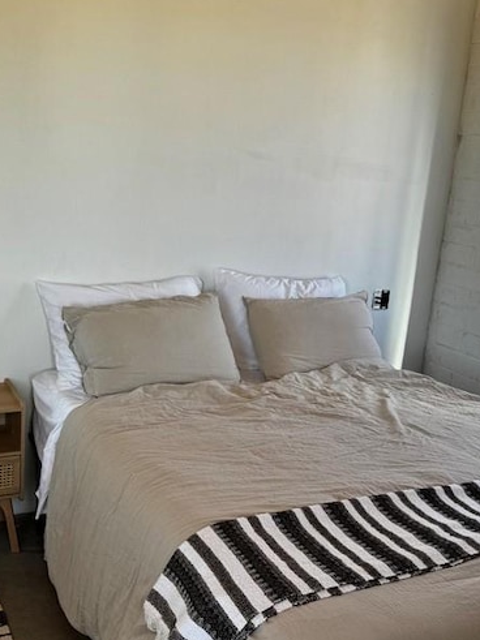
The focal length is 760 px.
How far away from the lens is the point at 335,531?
5.79 ft

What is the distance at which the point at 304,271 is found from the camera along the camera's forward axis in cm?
347

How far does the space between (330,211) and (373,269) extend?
1.28 ft

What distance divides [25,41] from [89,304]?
937 millimetres

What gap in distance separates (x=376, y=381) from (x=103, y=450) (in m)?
1.22

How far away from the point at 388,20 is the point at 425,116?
48cm

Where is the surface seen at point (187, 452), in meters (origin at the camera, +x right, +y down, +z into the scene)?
(-0.15, 0.37, 2.14)

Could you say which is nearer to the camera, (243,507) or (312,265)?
(243,507)

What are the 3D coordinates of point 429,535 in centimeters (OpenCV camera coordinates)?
(45, 51, 179)

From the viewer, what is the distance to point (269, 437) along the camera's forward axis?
2.31m

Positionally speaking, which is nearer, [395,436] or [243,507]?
[243,507]

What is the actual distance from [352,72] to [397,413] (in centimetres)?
161

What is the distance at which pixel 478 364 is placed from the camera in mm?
3628

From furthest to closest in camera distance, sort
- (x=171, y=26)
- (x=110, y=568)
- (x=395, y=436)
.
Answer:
(x=171, y=26) > (x=395, y=436) > (x=110, y=568)

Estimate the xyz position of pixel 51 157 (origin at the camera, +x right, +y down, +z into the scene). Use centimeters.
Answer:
(-68, -59, 281)

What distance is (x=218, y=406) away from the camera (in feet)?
8.37

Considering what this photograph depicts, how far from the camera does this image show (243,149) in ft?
10.5

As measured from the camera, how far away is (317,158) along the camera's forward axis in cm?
339

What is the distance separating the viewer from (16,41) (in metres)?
2.69

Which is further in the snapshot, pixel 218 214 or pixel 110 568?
pixel 218 214

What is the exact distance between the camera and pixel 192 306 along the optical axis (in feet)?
9.43

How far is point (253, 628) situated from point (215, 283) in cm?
193

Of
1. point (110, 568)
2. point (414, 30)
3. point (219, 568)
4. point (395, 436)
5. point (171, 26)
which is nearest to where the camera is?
point (219, 568)
